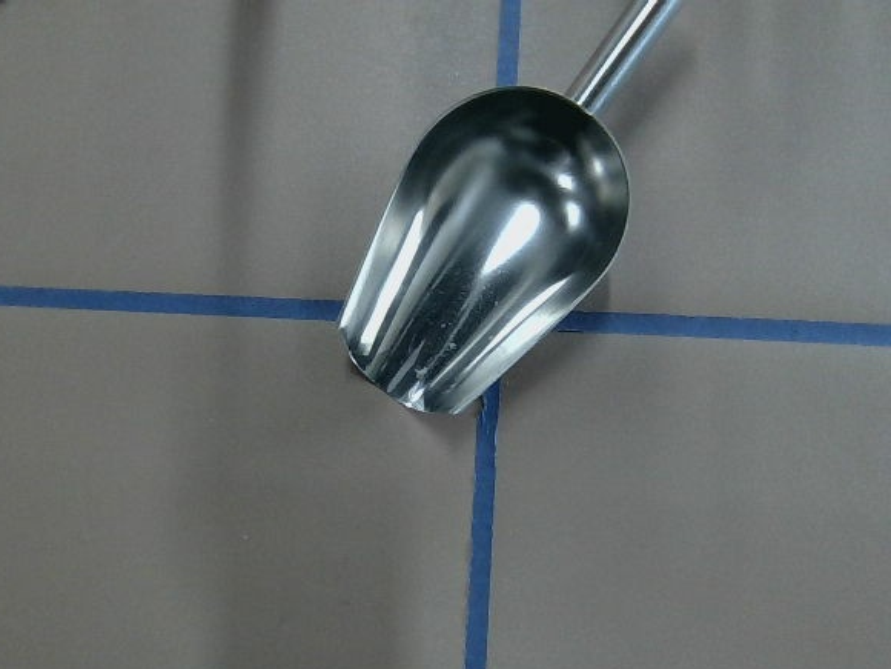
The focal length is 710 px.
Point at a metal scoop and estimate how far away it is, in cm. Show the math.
Pixel: (503, 223)
Edge pixels: (421, 142), (620, 242)
Apparent span = √((620 - 421)² + (242 - 142)²) = 223 px
Actual span ≈ 9.5 cm
Distance from the camera = focal length × actual span / apparent span = 710 × 9.5 / 223 = 30.2 cm
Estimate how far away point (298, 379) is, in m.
0.346
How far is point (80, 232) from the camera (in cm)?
35.9
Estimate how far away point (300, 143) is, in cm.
35.2
